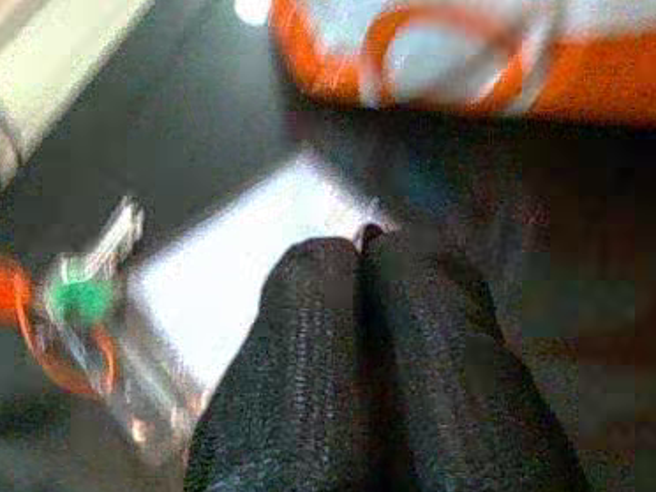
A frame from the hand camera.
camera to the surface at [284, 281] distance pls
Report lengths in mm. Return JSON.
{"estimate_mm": 80}
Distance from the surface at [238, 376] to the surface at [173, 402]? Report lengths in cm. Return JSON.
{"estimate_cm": 15.7}
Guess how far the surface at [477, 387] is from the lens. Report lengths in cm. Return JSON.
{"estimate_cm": 6.5}
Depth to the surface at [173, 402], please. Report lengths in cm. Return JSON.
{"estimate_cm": 21.7}
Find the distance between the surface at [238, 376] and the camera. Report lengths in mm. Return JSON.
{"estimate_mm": 69}
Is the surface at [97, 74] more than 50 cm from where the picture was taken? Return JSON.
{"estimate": false}
